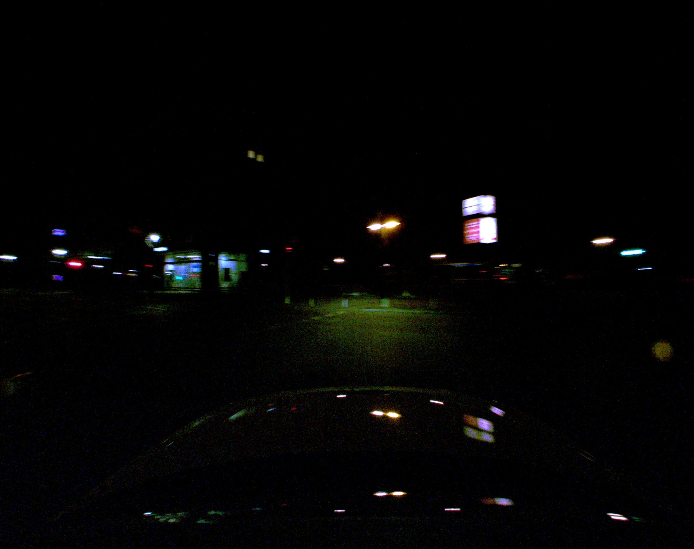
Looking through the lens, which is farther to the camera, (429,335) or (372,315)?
(372,315)

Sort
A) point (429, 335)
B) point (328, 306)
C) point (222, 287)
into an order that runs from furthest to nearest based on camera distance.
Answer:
point (222, 287)
point (328, 306)
point (429, 335)

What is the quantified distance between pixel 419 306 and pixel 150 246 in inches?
1040

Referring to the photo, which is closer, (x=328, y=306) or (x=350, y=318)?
(x=350, y=318)

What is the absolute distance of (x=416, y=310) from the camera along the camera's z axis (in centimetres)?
1071

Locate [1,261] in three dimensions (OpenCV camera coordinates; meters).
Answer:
(-66.01, -2.41, 57.21)

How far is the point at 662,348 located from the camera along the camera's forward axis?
5.31m

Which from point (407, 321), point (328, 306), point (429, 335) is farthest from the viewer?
point (328, 306)

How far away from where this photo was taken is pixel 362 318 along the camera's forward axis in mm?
9603

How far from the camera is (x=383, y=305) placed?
39.2ft

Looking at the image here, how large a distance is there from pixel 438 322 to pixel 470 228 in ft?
24.7

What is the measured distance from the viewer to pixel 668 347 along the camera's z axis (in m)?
5.39

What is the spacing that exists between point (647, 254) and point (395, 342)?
39461 millimetres

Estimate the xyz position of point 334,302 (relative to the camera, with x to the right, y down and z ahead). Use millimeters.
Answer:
(-598, 1347, 14035)

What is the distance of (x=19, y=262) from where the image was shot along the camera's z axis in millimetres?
57932

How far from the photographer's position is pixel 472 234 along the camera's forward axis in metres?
14.1

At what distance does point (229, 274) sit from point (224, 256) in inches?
84.2

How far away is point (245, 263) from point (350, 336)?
22.8 m

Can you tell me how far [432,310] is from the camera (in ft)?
34.4

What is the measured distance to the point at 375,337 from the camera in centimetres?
680

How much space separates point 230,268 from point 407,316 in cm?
2104

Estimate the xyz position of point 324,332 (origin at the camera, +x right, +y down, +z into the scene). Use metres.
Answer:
(-0.56, 1.50, 7.43)

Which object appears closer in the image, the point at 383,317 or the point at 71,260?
the point at 383,317
